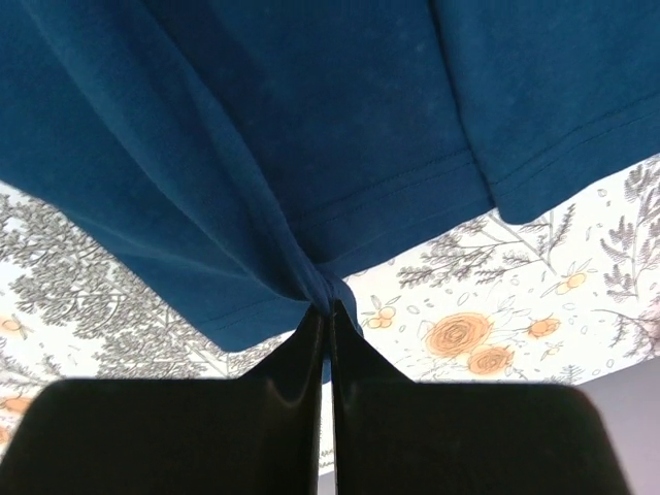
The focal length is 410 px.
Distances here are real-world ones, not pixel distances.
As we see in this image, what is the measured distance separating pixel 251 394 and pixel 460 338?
226 mm

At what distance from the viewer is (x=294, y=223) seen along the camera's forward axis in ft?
0.56

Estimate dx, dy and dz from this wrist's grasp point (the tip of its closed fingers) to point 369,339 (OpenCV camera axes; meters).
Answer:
(0.024, 0.030, 0.080)

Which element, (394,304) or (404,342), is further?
(404,342)

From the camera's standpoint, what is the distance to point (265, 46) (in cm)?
12.9

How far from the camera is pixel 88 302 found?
18.5cm

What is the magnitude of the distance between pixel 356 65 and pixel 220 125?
0.05 meters

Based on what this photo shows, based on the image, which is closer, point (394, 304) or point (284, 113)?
point (284, 113)

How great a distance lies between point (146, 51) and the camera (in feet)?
0.39

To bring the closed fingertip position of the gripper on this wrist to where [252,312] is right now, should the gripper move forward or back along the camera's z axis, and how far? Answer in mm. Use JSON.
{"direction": "forward", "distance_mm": 49}

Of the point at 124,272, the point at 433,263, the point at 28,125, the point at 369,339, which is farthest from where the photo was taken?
the point at 369,339

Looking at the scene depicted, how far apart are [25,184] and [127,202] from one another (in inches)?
1.35

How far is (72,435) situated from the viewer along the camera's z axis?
0.101 feet

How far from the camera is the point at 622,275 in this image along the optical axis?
0.23 metres

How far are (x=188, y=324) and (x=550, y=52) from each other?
0.630ft

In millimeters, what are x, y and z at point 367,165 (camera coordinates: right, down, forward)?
(15, -34, 159)

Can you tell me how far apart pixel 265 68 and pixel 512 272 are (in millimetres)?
157

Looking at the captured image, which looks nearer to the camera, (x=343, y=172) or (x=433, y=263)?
(x=343, y=172)

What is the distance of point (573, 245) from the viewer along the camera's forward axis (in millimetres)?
205

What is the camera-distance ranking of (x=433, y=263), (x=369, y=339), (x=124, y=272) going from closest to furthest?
(x=124, y=272), (x=433, y=263), (x=369, y=339)

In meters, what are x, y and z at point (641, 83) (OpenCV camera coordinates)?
(0.118, -0.064, 0.152)

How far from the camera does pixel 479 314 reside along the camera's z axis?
228 mm

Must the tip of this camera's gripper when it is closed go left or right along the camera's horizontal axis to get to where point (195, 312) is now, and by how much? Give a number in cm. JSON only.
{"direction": "left", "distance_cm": 6.4}

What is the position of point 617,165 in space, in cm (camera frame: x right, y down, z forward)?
(12.4, -3.7, 17.3)

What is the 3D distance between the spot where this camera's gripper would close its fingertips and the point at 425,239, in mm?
63

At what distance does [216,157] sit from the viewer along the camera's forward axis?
0.449ft

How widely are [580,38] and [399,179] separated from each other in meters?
0.08
